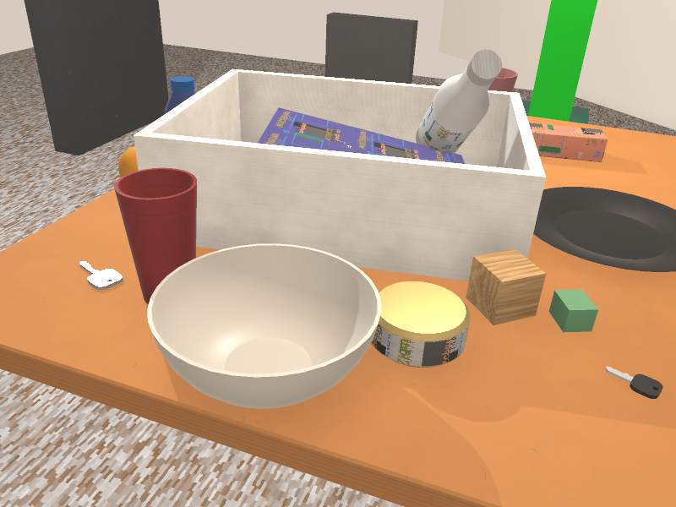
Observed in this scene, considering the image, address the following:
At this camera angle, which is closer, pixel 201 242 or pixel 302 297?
pixel 302 297

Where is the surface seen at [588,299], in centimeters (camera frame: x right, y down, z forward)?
(22.8, 4.2, 54.5)

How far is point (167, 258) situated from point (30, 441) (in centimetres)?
130.7

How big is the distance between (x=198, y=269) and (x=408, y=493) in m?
0.24

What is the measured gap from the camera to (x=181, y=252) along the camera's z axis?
0.52m

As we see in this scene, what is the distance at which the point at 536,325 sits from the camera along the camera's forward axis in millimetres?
548

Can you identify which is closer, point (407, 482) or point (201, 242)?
point (407, 482)

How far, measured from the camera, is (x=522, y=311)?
55.2cm

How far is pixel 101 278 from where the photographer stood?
0.58m

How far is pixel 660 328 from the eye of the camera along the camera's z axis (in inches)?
21.75

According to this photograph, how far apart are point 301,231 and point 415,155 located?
0.19 meters

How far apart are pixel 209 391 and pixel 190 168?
0.914ft

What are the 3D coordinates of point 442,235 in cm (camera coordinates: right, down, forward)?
(10.3, -1.8, 59.1)

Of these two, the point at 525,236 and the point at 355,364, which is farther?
the point at 525,236

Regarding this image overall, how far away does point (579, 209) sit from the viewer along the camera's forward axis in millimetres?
762

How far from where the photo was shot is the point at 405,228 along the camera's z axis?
1.950ft

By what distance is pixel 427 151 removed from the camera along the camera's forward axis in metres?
0.75
